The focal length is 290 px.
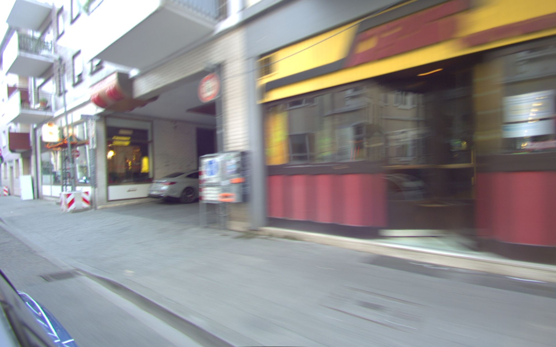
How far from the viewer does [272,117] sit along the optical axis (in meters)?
5.78

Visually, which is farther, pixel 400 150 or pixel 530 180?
pixel 400 150

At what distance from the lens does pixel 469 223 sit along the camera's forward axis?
12.9 feet

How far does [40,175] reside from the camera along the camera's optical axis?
1745 centimetres

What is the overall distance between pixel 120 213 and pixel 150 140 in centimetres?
444

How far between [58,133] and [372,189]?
16385 millimetres

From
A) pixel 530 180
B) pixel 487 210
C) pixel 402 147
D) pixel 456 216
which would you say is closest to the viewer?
pixel 530 180

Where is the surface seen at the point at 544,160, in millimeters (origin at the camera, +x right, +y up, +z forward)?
(3012, 132, 3209)

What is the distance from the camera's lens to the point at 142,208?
1113 centimetres

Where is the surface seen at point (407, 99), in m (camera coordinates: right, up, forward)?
(2.54, 1.36, 5.50)

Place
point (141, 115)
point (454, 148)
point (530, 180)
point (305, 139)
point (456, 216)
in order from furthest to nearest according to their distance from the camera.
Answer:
point (141, 115) → point (305, 139) → point (454, 148) → point (456, 216) → point (530, 180)

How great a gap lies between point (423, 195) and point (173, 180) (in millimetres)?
9451

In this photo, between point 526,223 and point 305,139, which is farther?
point 305,139

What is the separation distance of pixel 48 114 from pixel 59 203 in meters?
4.71

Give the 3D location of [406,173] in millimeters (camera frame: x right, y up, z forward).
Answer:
(2417, -19, 5253)

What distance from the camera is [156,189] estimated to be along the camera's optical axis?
38.4 feet

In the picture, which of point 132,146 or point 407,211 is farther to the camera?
point 132,146

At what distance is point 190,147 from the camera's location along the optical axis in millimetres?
15157

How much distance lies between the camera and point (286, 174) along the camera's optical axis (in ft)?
18.3

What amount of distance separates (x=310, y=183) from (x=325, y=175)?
1.17 feet

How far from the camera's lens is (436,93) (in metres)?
4.53

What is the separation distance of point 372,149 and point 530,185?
1.91 meters

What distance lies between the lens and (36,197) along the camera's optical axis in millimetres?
18001
